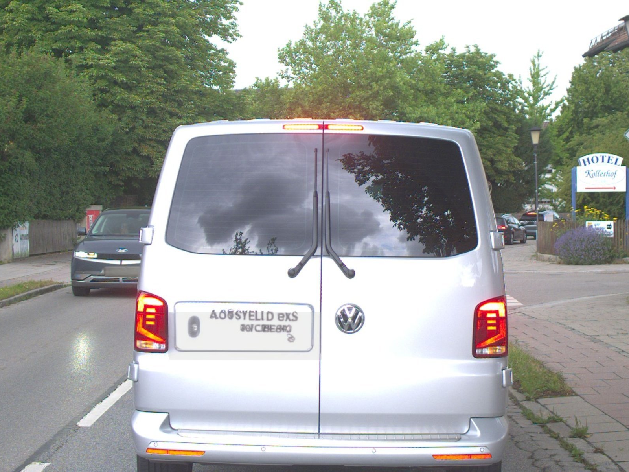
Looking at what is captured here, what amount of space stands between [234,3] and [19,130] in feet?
60.4

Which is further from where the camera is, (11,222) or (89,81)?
(89,81)

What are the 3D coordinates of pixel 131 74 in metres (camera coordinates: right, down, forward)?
(-6.29, -5.54, 46.37)

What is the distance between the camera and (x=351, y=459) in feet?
19.9

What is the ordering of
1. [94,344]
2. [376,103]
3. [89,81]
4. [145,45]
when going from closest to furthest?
[94,344]
[89,81]
[145,45]
[376,103]

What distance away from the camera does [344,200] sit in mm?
6191

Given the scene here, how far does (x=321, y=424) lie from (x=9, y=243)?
30.8 meters

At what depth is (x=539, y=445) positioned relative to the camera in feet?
29.1

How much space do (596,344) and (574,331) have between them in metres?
1.58

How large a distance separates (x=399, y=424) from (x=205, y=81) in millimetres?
43425

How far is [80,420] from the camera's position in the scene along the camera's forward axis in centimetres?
975

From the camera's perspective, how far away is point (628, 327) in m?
16.4

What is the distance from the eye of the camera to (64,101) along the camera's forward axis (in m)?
35.4

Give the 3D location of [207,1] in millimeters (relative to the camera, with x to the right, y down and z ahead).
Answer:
(-4187, -9142, 52851)

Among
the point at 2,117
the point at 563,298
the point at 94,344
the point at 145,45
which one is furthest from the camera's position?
the point at 145,45

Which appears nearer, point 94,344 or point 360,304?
point 360,304

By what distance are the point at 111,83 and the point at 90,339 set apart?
3141cm

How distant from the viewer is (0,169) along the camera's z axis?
35147mm

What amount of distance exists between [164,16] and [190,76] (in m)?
2.36

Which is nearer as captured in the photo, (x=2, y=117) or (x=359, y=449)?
(x=359, y=449)

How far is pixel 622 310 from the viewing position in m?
19.5

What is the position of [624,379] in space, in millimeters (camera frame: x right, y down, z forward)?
(2714, 1249, 11810)

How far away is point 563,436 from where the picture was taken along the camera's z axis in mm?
9281
